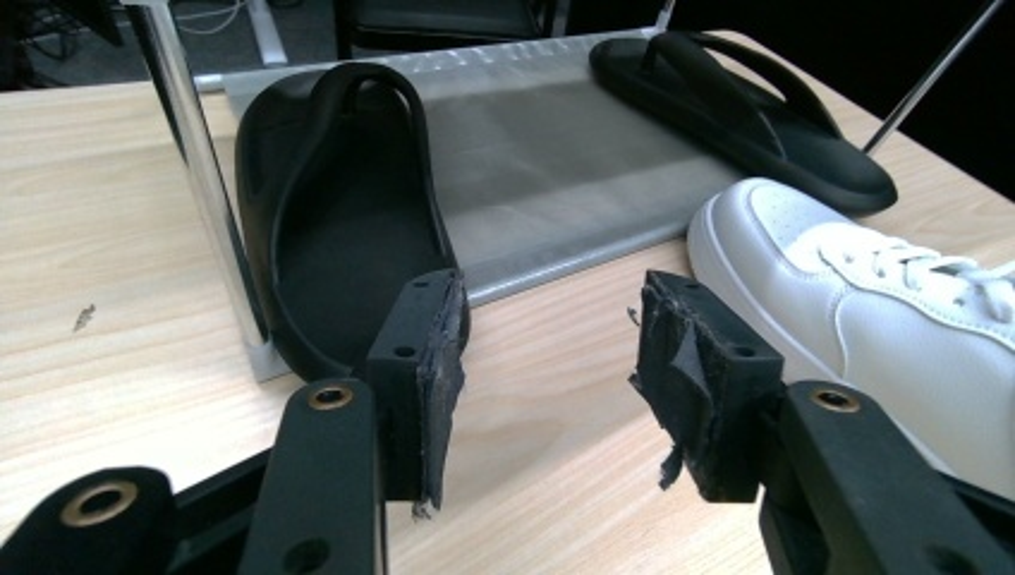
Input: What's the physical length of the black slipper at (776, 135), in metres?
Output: 0.276 m.
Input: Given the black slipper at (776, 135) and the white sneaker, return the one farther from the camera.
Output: The black slipper.
